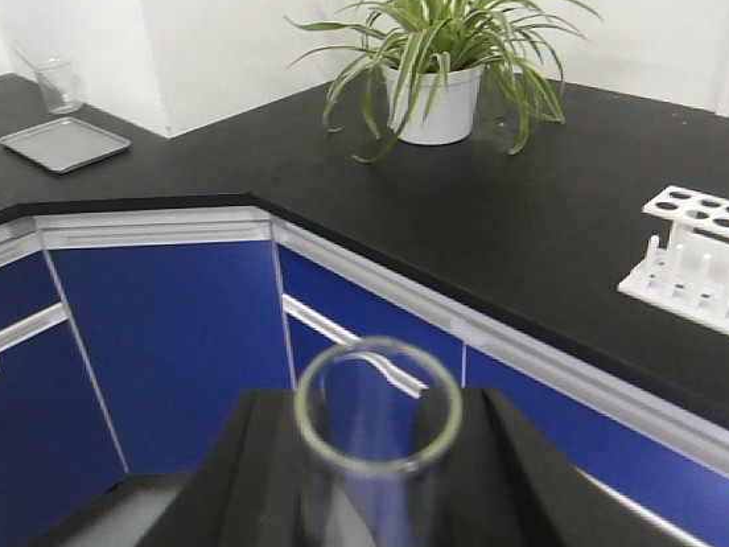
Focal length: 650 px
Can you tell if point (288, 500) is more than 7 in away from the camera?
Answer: Nope
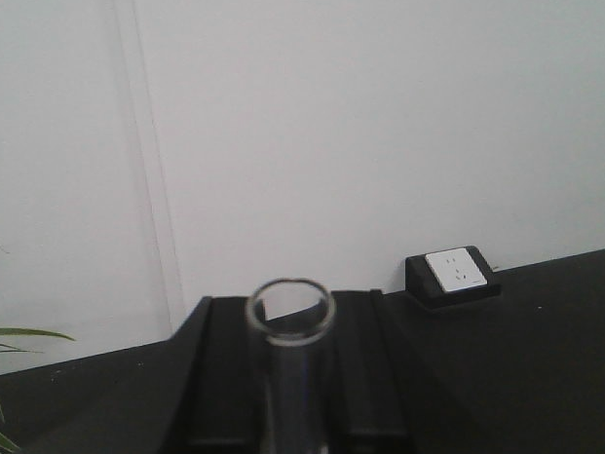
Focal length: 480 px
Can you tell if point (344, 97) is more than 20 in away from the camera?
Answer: Yep
